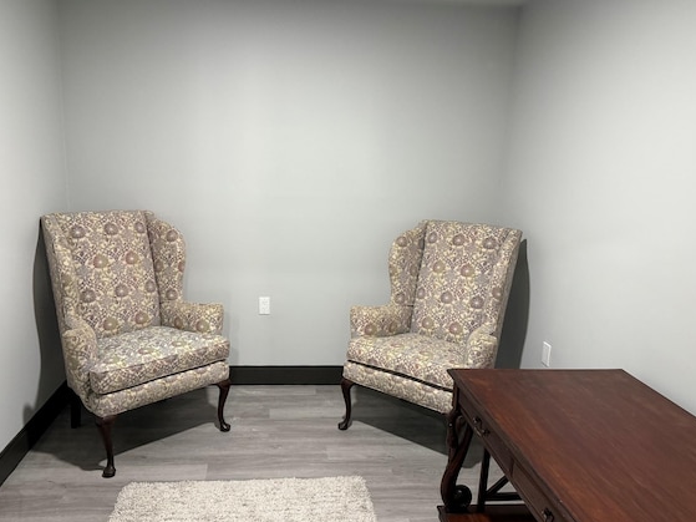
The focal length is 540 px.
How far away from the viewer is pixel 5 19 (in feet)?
7.81

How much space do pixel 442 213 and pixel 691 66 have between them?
1.69m

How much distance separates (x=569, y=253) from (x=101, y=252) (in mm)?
2363

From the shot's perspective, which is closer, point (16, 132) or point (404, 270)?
point (16, 132)

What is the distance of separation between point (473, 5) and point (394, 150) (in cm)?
93

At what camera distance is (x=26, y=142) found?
259 cm

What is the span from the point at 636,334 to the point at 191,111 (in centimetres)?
255

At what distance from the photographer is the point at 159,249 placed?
304cm

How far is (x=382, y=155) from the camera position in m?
3.31

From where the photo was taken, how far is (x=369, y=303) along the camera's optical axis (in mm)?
3454

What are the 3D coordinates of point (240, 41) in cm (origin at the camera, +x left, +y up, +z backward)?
(61, 125, -310)

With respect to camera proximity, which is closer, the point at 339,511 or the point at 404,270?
the point at 339,511

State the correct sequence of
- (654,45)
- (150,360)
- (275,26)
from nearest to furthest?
1. (654,45)
2. (150,360)
3. (275,26)

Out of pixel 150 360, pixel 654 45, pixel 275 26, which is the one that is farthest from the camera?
pixel 275 26

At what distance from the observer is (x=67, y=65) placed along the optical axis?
301 cm

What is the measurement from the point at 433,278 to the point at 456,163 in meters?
0.77

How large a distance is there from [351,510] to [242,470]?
58 cm

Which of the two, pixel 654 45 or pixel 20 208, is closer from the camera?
pixel 654 45

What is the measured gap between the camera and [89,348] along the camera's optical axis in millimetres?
2380

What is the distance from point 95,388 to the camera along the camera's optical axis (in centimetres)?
234

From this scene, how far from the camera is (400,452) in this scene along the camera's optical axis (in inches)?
106

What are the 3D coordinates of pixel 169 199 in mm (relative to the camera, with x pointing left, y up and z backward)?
(1061, 363, -3201)

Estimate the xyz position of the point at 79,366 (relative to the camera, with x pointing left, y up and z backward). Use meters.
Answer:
(1.19, -0.47, -2.35)
